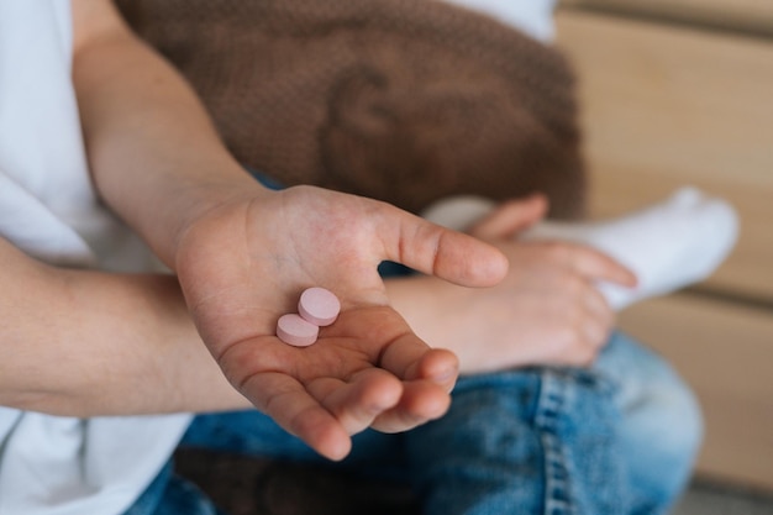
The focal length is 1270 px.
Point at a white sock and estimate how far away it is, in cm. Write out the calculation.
Pixel: (635, 240)
Opposite edges: (427, 217), (731, 247)
Span in pixels = sqrt((731 - 427)^2 + (247 - 217)^2) = 305 px
Real span ≈ 17.0 cm
Distance = focal length * real span / span in pixels = 1270 * 17.0 / 305 = 70.8 cm
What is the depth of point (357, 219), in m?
0.452
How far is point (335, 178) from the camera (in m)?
0.686
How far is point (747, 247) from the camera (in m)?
0.849
